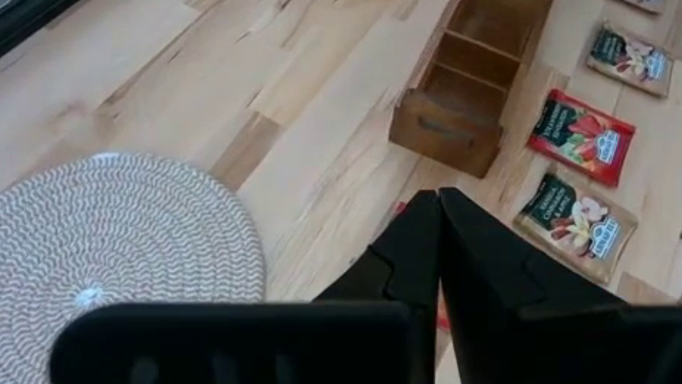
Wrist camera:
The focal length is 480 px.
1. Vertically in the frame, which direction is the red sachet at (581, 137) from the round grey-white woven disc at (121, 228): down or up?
up
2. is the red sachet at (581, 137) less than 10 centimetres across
yes
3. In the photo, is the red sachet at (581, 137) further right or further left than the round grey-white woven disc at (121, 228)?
right
